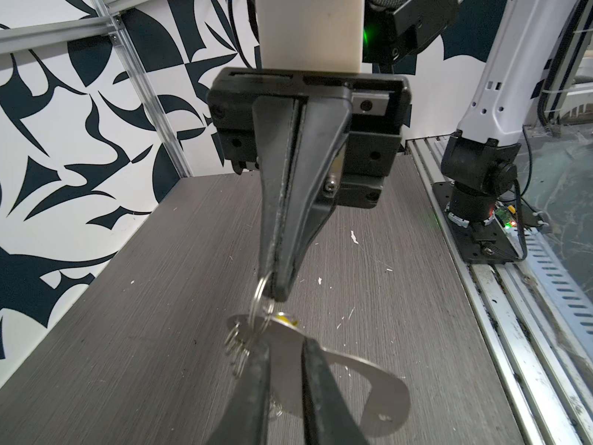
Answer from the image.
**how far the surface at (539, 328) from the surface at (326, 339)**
25.8 centimeters.

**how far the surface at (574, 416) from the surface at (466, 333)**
10.0 centimeters.

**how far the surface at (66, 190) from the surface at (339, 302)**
60.9 centimeters.

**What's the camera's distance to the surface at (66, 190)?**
51.3 centimeters.

